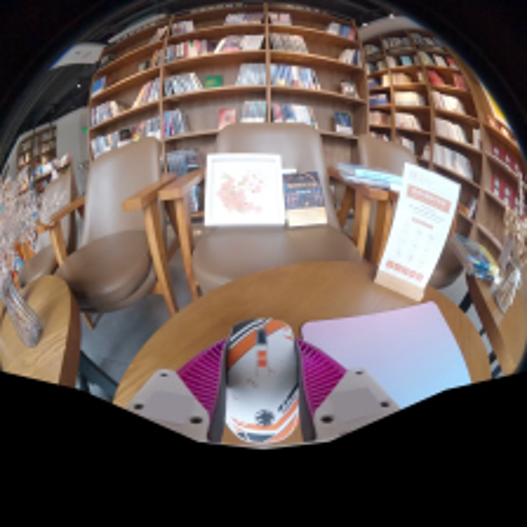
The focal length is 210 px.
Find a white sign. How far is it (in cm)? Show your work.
Position in the image: (241, 189)
Edge pixels: (205, 189), (281, 189)
Size in the image = 281 − 205 = 76 px
True size ≈ 27.5 cm
Depth = focal length × true size ÷ size in the image = 210 × 27.5 ÷ 76 = 76.0 cm
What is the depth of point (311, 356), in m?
0.123
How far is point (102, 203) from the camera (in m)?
0.690
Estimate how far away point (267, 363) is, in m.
0.125
